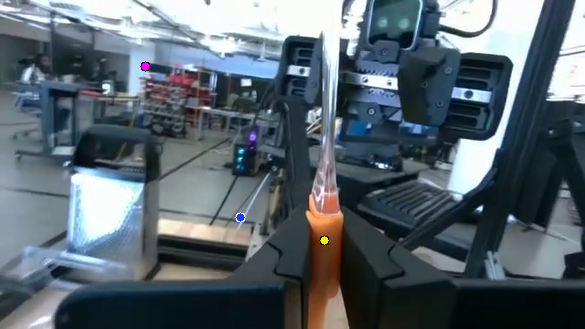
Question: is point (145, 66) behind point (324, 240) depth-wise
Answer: Yep.

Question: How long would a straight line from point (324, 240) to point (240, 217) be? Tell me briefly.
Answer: distance from point (324, 240) to point (240, 217) is roughly 116.2 in

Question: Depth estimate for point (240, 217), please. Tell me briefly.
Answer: From the viewpoint of this photo, point (240, 217) is 116.0 in away.

